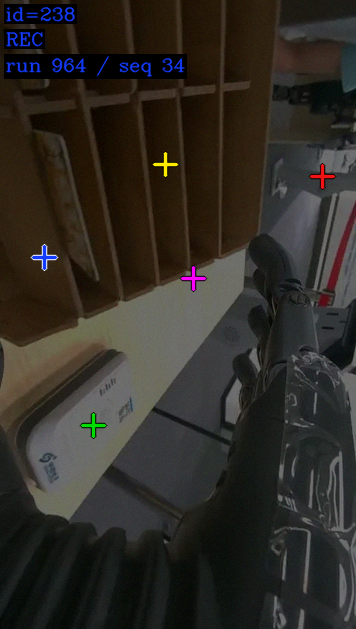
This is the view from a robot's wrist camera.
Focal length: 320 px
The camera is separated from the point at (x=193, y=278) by 477 mm.
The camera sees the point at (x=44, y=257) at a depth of 166 mm.
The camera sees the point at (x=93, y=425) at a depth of 300 mm.
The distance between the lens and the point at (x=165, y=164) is 180 mm.
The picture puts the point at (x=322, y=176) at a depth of 3095 mm.
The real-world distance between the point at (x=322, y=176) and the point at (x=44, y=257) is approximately 3520 mm.
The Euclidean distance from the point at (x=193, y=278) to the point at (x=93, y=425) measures 257 mm.
